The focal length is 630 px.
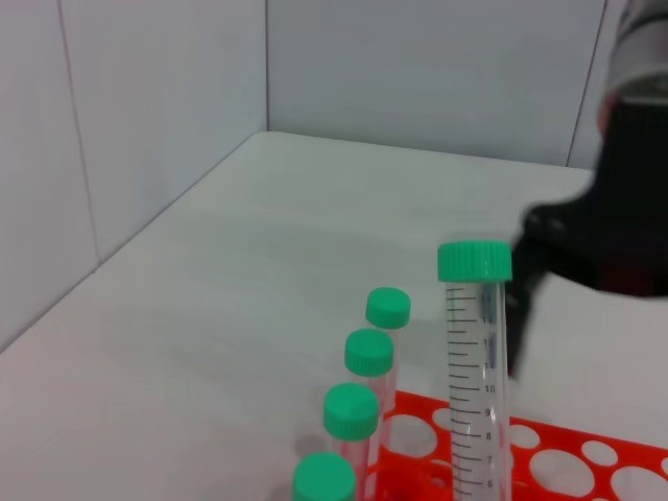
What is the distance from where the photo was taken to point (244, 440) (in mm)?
380

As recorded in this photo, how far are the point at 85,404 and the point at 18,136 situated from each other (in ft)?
0.584

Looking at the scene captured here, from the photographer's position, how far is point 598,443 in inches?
12.48

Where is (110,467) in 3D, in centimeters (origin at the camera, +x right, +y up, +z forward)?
(-12.1, -12.0, 36.0)

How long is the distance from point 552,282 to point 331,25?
41.0 centimetres

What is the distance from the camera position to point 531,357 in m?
0.459

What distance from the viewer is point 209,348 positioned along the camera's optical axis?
450mm

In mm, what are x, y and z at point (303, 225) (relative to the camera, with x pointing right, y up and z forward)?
(-23, 26, 613)

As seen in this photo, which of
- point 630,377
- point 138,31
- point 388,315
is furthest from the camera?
point 138,31

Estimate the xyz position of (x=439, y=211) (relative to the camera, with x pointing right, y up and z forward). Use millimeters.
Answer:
(116, 43, 655)

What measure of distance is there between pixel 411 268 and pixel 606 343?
0.164m

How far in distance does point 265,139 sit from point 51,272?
386 millimetres

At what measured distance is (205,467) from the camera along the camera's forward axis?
0.362 m

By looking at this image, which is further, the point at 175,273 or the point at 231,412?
the point at 175,273

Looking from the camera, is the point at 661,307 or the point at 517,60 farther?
the point at 517,60

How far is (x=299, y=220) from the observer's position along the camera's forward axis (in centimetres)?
62.1

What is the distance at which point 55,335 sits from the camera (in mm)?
454

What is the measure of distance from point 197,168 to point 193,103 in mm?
71

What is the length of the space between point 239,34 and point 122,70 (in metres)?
0.229

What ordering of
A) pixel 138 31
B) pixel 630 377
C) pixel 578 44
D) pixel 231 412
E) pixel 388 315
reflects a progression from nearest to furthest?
pixel 388 315 < pixel 231 412 < pixel 630 377 < pixel 138 31 < pixel 578 44

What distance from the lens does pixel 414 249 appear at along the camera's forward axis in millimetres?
585

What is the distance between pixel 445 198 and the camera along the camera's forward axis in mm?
684

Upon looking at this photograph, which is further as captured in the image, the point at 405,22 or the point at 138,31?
the point at 405,22
